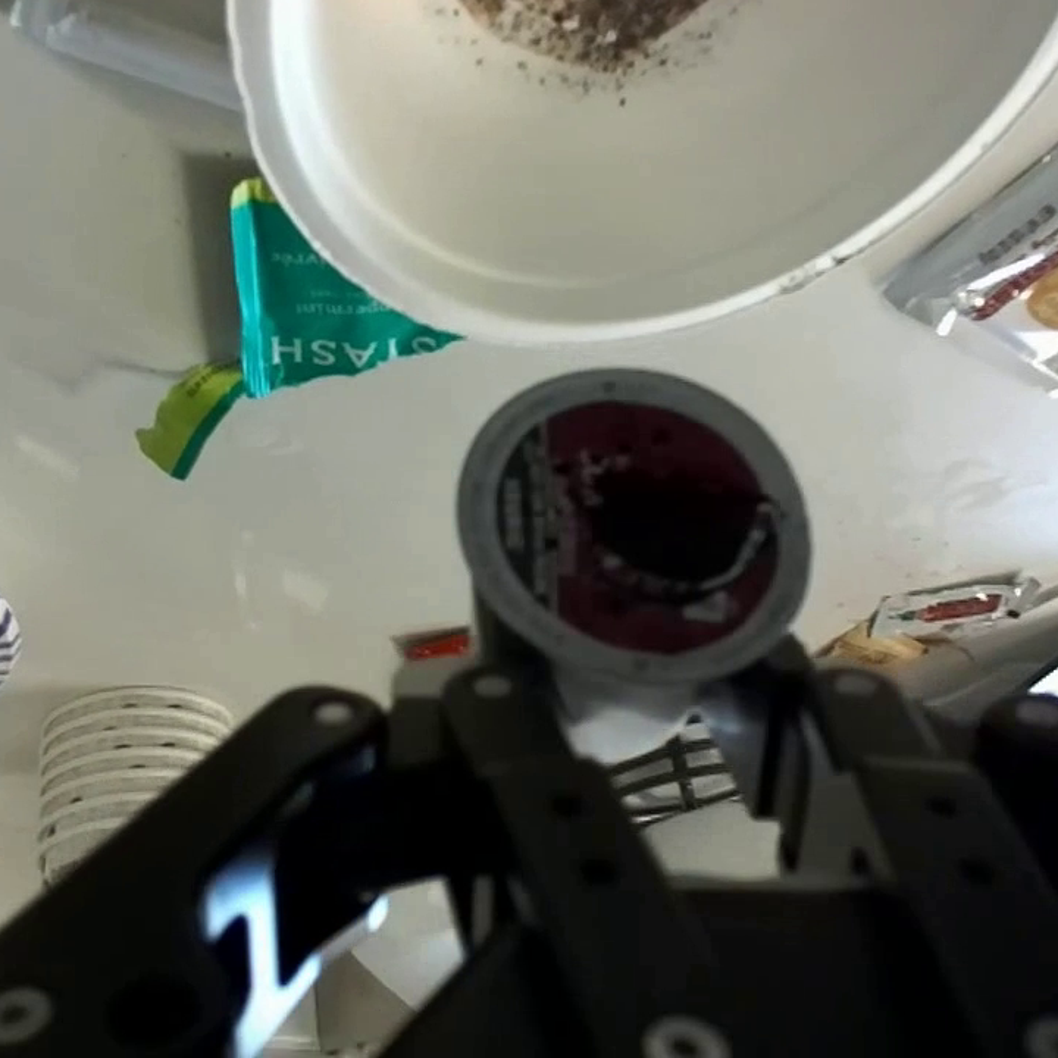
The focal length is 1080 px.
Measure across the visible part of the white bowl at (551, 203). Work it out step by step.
Physical size ~ 14.2 cm
Edge pixels: (265, 171), (966, 171)
Size in pixels = 966 - 265 = 701 px
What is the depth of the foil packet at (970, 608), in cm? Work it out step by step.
Physical size ~ 7.6 cm
Edge pixels: (870, 621), (1032, 600)
Size in pixels = sqrt((1032 - 870)**2 + (621 - 600)**2) = 163 px
Depth = focal length * physical size / size in pixels = 1080 * 7.6 / 163 = 50.4 cm
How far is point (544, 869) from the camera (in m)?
0.09
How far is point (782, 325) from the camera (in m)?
0.33
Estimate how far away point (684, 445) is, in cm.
15.3
